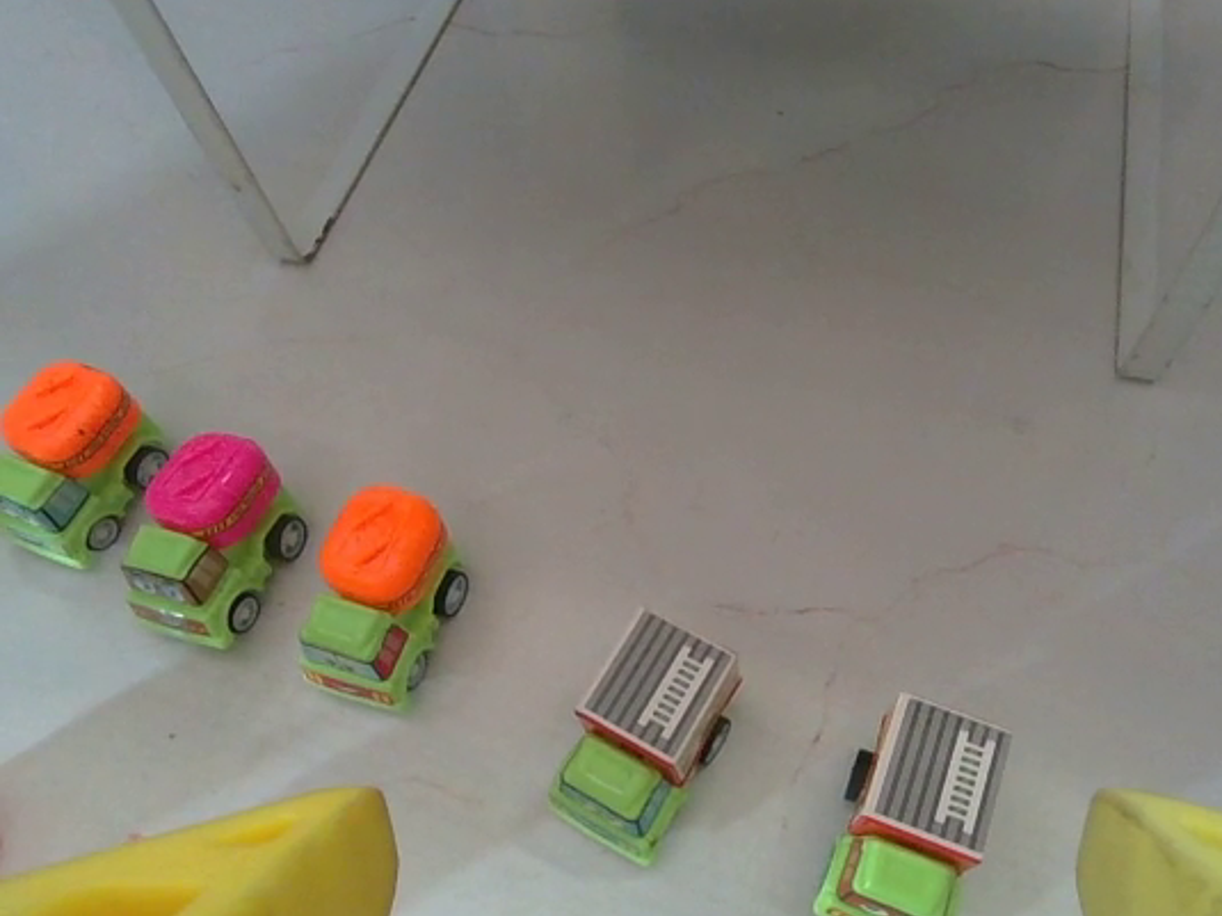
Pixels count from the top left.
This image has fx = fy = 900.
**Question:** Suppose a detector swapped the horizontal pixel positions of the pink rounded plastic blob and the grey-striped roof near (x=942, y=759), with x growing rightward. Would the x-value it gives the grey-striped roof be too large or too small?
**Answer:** too small

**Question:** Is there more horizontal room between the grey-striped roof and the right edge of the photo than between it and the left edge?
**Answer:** no

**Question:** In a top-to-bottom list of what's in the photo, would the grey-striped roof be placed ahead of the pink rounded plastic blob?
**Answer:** no

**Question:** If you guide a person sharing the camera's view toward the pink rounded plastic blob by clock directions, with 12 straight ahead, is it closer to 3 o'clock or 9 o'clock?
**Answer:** 9 o'clock

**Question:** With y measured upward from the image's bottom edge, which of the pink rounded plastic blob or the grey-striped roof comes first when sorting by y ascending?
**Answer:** the grey-striped roof

